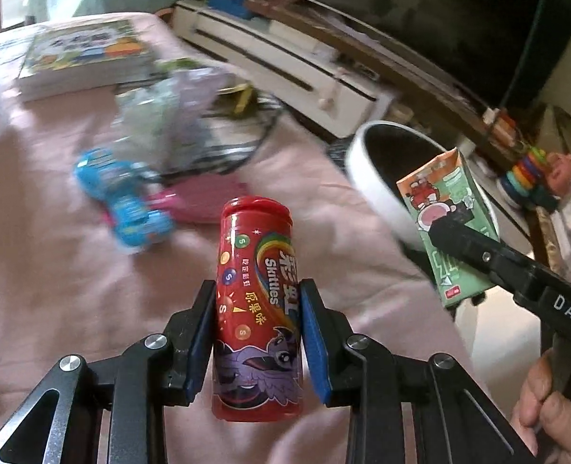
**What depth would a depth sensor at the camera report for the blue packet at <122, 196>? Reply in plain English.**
0.170m or so.

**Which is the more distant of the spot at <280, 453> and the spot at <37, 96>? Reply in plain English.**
The spot at <37, 96> is further.

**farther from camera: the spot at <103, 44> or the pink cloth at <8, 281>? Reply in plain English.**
The spot at <103, 44> is more distant.

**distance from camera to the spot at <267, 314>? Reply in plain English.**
Depth: 0.097m.

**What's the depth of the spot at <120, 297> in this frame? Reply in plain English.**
Its depth is about 0.145m.

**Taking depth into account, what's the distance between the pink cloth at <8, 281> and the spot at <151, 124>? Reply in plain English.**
Just about 0.139m.

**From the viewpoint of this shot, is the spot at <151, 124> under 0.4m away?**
yes

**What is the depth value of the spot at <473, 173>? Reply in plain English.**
I'd estimate 0.897m.

